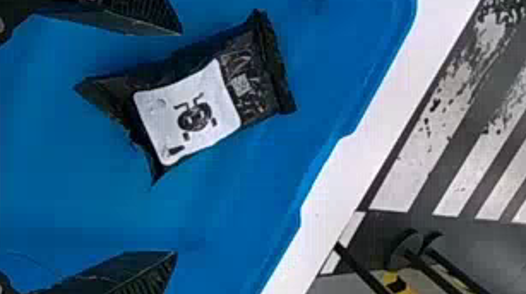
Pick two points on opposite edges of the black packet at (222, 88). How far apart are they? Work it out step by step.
True span ≈ 12.3 cm
Endpoints: (127, 127), (281, 65)
Apparent span = sqrt((281 - 127)^2 + (127 - 65)^2) = 166 px
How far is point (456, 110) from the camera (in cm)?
202.2
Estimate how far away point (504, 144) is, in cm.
262.5
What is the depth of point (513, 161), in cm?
289.8
